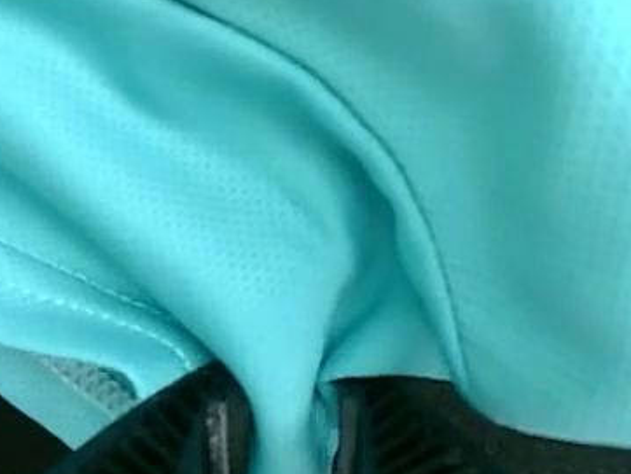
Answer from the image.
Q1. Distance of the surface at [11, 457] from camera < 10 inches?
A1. Yes

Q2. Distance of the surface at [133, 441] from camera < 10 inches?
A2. Yes

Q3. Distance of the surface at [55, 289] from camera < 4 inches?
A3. No

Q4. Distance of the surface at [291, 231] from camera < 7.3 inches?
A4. Yes

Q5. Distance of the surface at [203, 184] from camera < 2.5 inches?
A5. No

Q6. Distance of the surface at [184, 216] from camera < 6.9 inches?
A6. Yes

